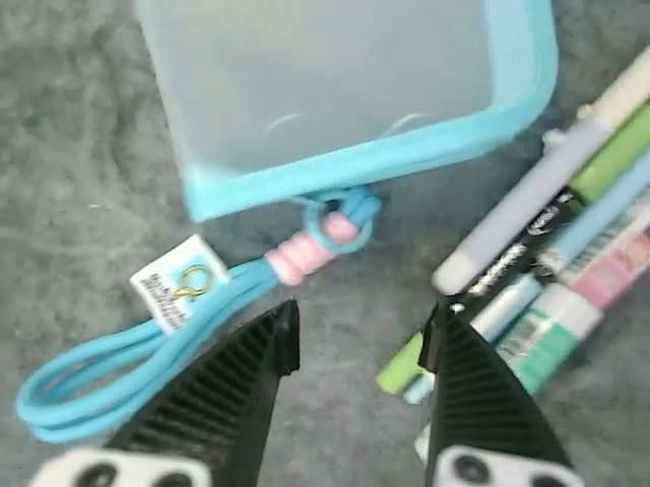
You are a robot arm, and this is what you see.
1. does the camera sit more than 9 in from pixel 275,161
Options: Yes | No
No
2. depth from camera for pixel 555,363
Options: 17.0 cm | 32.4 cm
17.0 cm
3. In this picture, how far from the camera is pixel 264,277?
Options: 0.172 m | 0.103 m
0.172 m
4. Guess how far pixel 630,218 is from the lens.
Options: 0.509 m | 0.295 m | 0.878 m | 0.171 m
0.171 m
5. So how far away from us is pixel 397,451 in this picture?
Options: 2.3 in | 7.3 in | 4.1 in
7.3 in
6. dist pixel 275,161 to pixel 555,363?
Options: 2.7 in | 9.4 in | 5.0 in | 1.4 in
5.0 in
